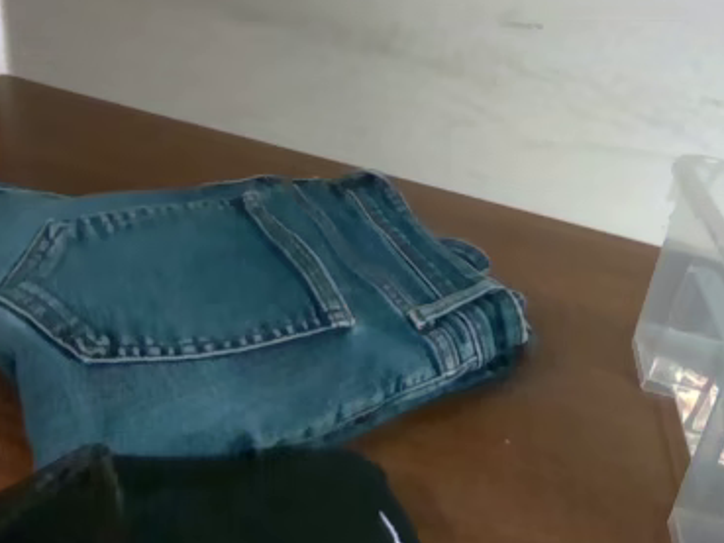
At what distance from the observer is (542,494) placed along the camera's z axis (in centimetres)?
32.0

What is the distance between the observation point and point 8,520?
0.253ft

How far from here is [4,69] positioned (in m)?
0.715

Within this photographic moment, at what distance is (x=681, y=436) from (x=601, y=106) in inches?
12.12

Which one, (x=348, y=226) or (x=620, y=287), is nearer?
(x=348, y=226)

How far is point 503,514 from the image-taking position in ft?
1.008

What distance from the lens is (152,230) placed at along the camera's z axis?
0.368 meters

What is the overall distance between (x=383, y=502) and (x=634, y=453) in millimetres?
169

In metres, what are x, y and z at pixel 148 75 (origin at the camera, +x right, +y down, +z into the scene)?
(-0.216, -0.201, 0.671)

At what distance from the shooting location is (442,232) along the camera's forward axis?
1.815ft

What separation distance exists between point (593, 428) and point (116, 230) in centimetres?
29.2

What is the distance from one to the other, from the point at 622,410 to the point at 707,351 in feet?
0.237

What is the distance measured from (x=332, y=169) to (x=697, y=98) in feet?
1.121

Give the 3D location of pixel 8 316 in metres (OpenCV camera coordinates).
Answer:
(-0.153, 0.019, 0.297)

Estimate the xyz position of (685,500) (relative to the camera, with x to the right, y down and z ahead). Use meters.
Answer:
(0.168, 0.120, 0.316)

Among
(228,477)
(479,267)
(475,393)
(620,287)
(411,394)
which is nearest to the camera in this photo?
(228,477)

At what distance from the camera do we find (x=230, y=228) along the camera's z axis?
1.278 feet

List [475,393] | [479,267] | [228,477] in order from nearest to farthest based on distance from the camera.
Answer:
[228,477], [475,393], [479,267]

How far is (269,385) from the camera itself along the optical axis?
11.81 inches

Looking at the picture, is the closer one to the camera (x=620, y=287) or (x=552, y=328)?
(x=552, y=328)

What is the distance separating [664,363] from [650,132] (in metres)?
0.245

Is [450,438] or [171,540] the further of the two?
[450,438]

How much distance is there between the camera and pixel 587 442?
1.166 feet
